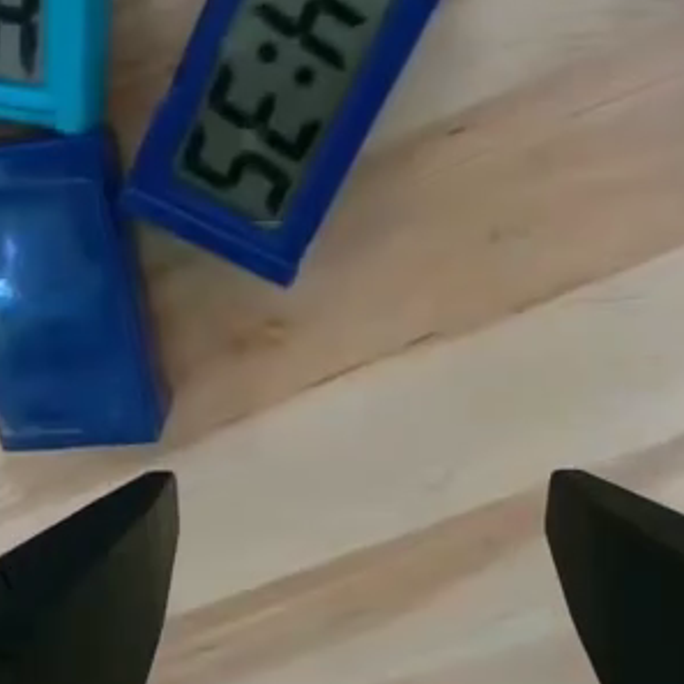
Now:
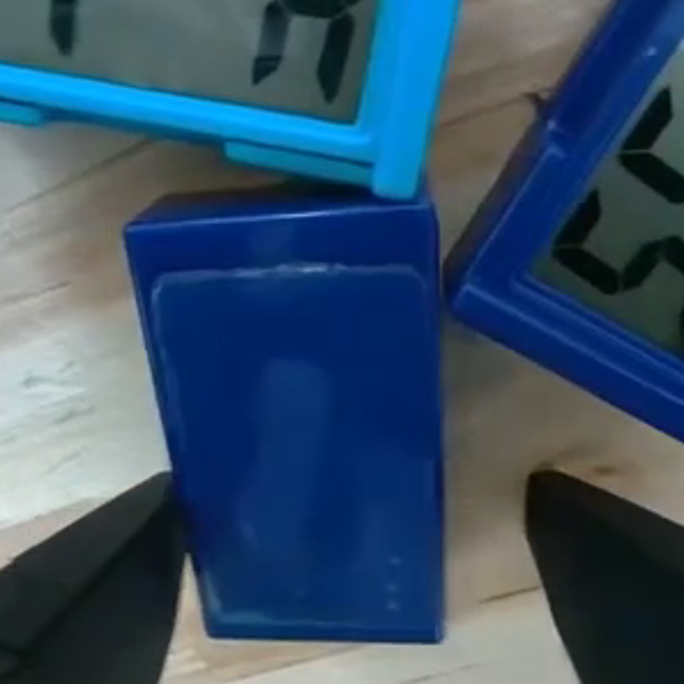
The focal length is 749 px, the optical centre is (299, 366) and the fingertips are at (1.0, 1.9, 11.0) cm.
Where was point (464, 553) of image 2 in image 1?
[190, 391]
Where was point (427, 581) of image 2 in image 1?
[139, 398]
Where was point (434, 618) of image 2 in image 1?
[152, 425]
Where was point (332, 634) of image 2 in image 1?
[86, 441]
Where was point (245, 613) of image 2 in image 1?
[24, 430]
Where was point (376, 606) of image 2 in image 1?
[108, 416]
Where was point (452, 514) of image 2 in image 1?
[176, 364]
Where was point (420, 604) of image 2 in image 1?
[136, 412]
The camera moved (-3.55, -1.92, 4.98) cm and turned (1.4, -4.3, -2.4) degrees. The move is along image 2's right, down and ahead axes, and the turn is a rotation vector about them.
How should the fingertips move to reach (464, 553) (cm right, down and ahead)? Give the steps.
Match in image 1: (190, 391)
Lens distortion: small
Corrected for the turn = (190, 391) rotated by (-1.4, 4.3, 2.4) degrees = (245, 406)
Shift in x = 245 − 464 = -219 px
Pixels from centre = 245 − 299 = -54 px
Depth = (focal length × move right − pixels from centre × move ahead) ÷ shift = (749 × (-3.55) − (-54) × 4.98) ÷ (-219) = (-2658.95 − (-268.92)) ÷ (-219) = -2390.03 ÷ (-219) = 10.9 cm
Right of the camera = (x − centre x) × depth ÷ focal length = (464 − 299) × 10.9 ÷ 749 = 2.4 cm
Down from the camera = (y − centre y) × depth ÷ focal length = (553 − 366) × 10.9 ÷ 749 = 2.7 cm
Offset = (right, down, depth) − fingertips = (2.4, 2.7, 10.9) − (1.0, 1.9, 11.0) = (1.4, 0.8, -0.1) cm
Between the fingers? yes
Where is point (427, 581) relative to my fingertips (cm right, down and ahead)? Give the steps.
Match in image 1: (139, 398)
Lens distortion: small
Corrected for the turn = (139, 398) rotated by (-1.4, 4.3, 2.4) degrees = (195, 410)
Shift in x = 195 − 427 = -232 px
Pixels from centre = 195 − 299 = -104 px
Depth = (focal length × move right − pixels from centre × move ahead) ÷ shift = (749 × (-3.55) − (-104) × 4.98) ÷ (-232) = (-2658.95 − (-517.92)) ÷ (-232) = -2141.03 ÷ (-232) = 9.2 cm
Right of the camera = (x − centre x) × depth ÷ focal length = (427 − 299) × 9.2 ÷ 749 = 1.6 cm
Down from the camera = (y − centre y) × depth ÷ focal length = (581 − 366) × 9.2 ÷ 749 = 2.6 cm
Offset = (right, down, depth) − fingertips = (1.6, 2.6, 9.2) − (1.0, 1.9, 11.0) = (0.6, 0.7, -1.8) cm
Between the fingers? yes
